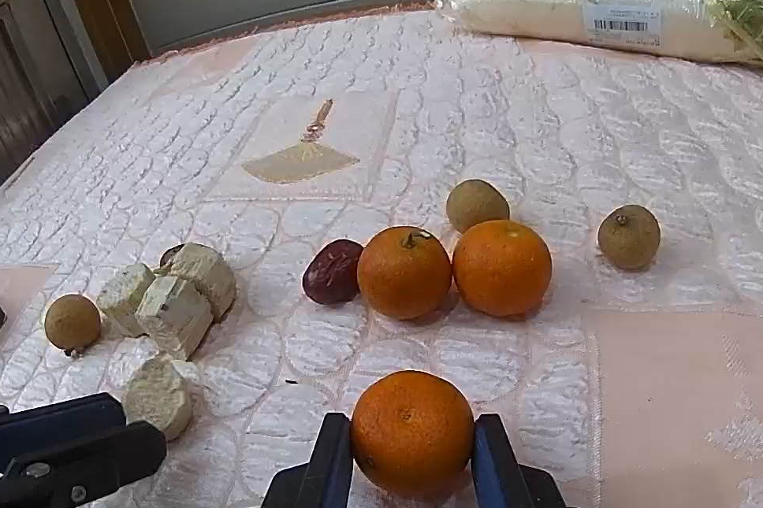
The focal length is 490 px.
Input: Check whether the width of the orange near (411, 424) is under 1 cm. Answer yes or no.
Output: No.
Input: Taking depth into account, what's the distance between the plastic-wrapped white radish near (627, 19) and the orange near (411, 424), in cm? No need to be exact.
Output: 34 cm.
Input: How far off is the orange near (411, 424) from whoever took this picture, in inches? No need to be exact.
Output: 4 in.
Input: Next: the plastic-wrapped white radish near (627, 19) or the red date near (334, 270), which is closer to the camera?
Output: The red date.
